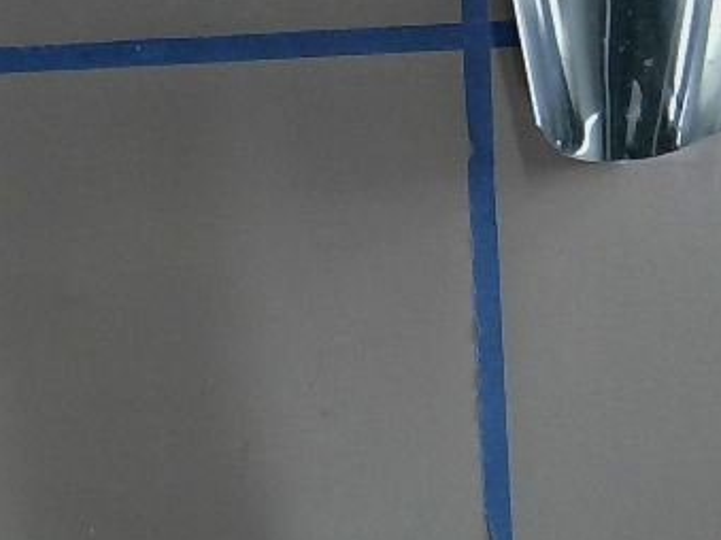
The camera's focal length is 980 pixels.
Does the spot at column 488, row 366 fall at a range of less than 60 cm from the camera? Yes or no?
yes

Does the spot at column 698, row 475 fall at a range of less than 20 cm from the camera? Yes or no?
no

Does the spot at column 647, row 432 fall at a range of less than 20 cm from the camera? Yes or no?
no

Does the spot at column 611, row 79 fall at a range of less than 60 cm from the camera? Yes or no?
yes

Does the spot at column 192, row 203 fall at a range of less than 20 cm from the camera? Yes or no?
no

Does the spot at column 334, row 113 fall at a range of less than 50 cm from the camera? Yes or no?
yes

